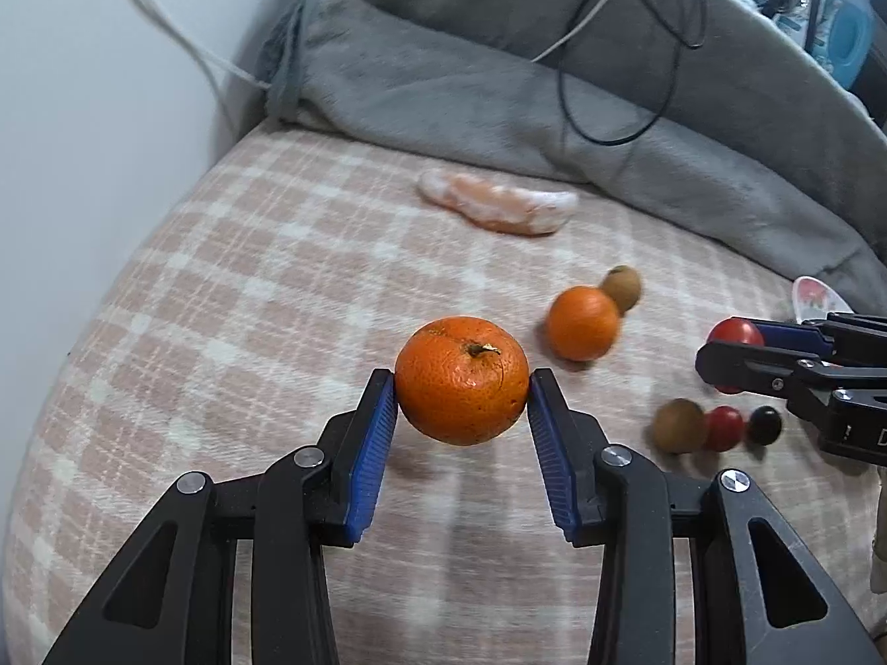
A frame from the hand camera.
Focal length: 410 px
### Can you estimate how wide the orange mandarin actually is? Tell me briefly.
Probably around 3.8 cm.

